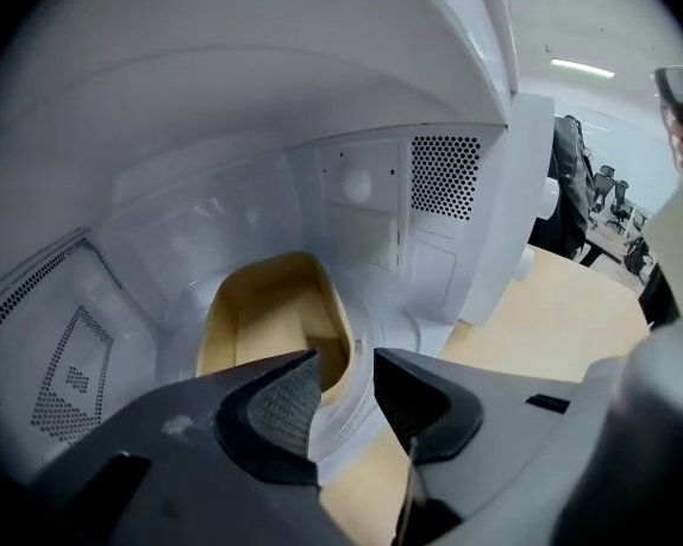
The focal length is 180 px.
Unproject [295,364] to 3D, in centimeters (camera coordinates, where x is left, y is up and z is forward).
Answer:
(2.2, -4.4, 8.0)

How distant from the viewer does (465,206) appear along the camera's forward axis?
10.2 centimetres

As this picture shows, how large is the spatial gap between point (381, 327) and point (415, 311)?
43 mm

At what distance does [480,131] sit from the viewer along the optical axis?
2.74 inches

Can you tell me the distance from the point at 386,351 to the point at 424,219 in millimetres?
102

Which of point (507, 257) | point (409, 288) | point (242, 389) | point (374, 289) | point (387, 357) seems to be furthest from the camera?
point (374, 289)

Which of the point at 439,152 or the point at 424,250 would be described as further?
the point at 424,250

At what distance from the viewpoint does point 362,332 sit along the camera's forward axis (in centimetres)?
18.1

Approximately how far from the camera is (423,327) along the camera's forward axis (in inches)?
6.96

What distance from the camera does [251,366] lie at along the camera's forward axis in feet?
0.238

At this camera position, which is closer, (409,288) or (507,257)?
(507,257)

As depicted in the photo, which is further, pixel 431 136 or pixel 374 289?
pixel 374 289

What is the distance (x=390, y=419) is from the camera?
0.256 ft

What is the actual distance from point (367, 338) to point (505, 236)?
6.20 inches

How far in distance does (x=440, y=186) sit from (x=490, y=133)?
4.7cm

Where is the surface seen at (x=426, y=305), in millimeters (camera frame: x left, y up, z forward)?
(-88, -34, 175)

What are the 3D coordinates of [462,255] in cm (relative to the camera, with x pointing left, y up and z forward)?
(-9.3, 1.3, 12.3)

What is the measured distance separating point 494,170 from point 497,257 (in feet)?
0.279

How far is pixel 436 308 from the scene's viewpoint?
0.169 m

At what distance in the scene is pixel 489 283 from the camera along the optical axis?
14.6 centimetres

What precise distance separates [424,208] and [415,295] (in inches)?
3.58

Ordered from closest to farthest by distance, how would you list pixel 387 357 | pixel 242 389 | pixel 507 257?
pixel 242 389
pixel 387 357
pixel 507 257

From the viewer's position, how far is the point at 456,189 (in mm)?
101
